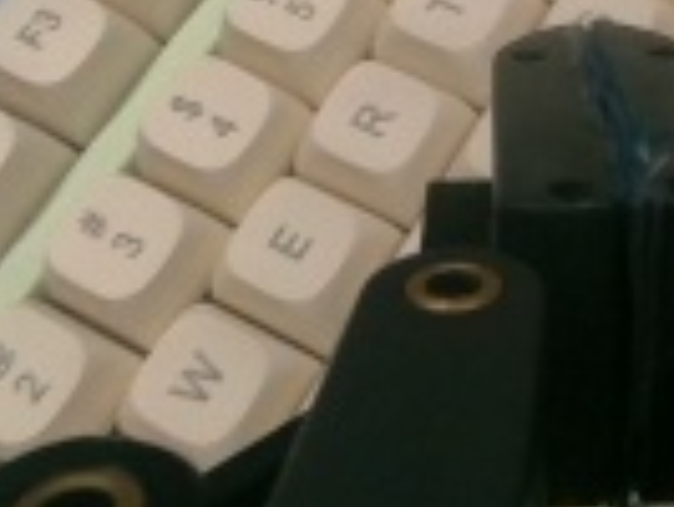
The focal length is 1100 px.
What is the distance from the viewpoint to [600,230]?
8.1 cm

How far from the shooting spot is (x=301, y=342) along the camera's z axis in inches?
5.16

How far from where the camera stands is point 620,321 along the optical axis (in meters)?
0.083

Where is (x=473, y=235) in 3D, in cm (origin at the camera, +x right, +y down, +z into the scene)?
(1.1, -0.1, 9.0)

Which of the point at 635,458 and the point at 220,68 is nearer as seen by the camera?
the point at 635,458

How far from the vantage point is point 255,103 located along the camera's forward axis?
0.140 metres

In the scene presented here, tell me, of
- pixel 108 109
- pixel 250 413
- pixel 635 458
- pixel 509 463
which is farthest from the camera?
pixel 108 109

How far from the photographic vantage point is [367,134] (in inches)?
5.37

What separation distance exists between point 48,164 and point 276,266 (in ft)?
0.120

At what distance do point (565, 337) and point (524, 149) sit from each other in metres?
0.016

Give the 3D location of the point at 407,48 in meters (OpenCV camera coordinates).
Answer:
(0.009, -0.026, 0.140)

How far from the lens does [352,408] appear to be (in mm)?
67

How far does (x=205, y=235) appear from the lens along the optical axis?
0.137 meters

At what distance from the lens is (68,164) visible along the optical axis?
151 millimetres

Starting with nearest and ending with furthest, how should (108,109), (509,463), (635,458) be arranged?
(509,463), (635,458), (108,109)

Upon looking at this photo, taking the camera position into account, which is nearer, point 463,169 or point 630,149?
point 630,149

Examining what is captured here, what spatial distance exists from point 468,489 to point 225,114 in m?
0.089

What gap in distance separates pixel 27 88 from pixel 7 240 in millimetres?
20

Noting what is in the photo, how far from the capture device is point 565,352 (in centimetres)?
8.3

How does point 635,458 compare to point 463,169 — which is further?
point 463,169

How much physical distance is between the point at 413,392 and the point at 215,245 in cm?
7.3

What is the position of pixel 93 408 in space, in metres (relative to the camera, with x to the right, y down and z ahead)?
(-0.027, 0.017, 0.132)

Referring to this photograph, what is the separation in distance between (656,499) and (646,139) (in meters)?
0.029
